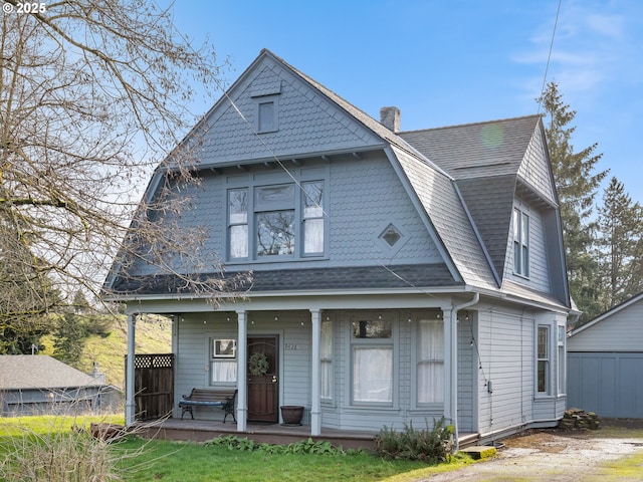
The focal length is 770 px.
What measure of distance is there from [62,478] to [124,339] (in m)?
51.4

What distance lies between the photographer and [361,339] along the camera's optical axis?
607 inches

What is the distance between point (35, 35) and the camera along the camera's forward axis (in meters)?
8.80

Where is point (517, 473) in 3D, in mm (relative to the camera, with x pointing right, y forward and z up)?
(3023, 11797, -3579)

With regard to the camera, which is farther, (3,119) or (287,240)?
(287,240)

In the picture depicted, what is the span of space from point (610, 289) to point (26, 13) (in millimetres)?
41309

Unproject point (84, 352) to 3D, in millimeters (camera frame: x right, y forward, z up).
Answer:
(-16146, 52312, -7645)

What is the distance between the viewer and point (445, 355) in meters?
13.6

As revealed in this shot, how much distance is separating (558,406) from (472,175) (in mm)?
6383

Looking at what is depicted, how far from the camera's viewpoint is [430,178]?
51.3ft

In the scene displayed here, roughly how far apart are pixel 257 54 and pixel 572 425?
11.7m

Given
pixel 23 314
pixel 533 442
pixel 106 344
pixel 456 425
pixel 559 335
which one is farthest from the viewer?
pixel 106 344

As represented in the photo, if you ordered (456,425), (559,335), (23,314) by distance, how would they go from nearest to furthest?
(23,314), (456,425), (559,335)

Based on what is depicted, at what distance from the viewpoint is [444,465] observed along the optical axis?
12.6m

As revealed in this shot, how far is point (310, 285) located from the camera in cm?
1480

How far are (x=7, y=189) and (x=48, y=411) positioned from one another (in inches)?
99.2

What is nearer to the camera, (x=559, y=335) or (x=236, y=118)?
(x=236, y=118)

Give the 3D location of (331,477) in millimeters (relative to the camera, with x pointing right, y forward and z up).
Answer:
(145, 11672, -3603)

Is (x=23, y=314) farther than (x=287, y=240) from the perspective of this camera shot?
No

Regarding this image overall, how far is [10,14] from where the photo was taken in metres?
8.47

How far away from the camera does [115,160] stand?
8.62 m

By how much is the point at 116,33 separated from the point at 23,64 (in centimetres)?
119

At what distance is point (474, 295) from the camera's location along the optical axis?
13992mm
